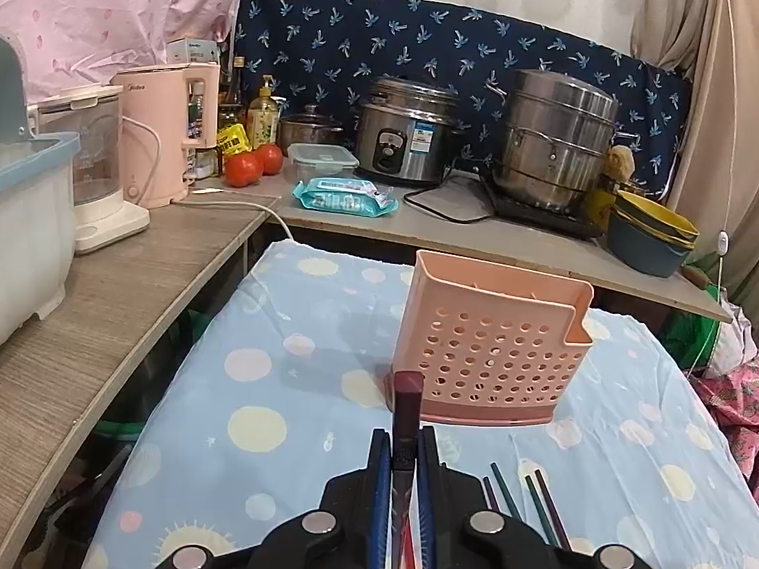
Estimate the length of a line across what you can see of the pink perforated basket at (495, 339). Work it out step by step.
Actual size ≈ 16.0 cm
Edge pixels: (478, 424), (509, 267)
Size in the image = √((509 - 478)² + (424 - 267)²) = 160 px
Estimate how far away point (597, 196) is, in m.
1.060
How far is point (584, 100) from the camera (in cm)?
77.2
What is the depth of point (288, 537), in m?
0.068
